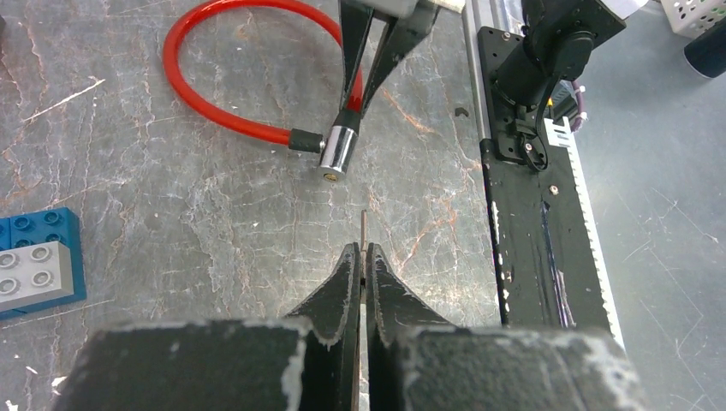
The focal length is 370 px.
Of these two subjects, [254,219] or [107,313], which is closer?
[107,313]

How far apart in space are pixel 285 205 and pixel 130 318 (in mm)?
139

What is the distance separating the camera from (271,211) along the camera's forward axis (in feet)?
1.037

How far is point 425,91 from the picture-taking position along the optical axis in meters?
0.419

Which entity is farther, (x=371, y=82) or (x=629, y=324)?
(x=629, y=324)

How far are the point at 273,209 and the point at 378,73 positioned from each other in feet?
0.465

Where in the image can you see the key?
(363,228)

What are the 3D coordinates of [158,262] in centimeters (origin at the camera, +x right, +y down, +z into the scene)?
(-15.8, 4.2, 27.7)

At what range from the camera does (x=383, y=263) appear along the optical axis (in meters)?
0.123

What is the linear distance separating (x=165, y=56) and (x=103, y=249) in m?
0.180

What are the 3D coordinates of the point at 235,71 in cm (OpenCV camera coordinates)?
(-13.1, -13.3, 36.2)

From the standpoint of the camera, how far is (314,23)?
41.4 centimetres

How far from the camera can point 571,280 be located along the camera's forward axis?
1.208ft

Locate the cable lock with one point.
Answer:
[334,151]

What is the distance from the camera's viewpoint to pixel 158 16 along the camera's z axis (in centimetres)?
36.2

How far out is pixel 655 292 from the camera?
392 mm

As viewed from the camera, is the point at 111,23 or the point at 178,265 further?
the point at 111,23

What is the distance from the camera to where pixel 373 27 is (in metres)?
0.416

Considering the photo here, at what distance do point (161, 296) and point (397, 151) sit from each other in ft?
0.798
